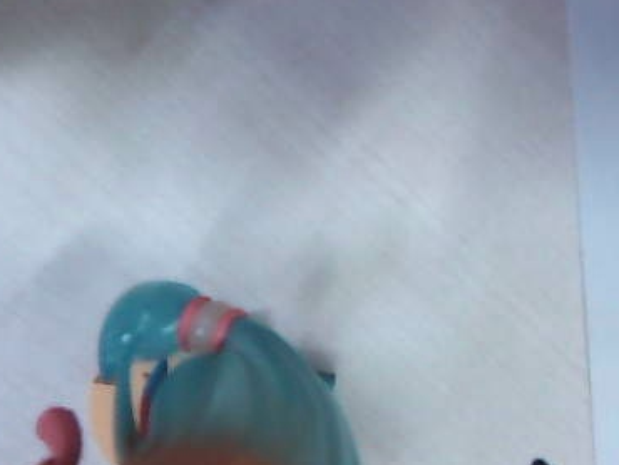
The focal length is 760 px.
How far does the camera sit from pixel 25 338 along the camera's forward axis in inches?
6.13

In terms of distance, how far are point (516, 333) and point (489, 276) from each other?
0.50 inches

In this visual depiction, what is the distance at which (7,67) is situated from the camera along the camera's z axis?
0.15 meters

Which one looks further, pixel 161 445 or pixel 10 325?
pixel 10 325

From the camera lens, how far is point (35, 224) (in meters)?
0.15

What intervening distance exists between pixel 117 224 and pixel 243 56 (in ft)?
0.14

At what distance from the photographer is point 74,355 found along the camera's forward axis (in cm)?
15.6

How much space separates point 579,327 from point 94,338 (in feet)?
0.32

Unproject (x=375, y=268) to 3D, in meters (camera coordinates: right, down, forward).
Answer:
(0.013, 0.007, 0.154)

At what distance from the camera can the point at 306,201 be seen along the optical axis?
153 millimetres

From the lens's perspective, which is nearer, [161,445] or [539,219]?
[161,445]

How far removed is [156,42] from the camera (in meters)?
0.15

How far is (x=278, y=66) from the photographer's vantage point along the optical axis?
0.495 ft

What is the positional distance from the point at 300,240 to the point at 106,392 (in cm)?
4.8

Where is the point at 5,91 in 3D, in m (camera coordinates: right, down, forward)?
(-0.061, -0.028, 0.152)

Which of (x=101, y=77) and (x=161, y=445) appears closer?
(x=161, y=445)

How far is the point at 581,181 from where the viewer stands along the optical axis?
0.499 ft

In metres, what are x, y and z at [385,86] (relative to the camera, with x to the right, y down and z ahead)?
(0.015, -0.029, 0.151)

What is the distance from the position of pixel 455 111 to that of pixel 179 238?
0.06 meters

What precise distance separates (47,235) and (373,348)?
7.0 cm

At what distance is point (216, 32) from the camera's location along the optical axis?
151mm
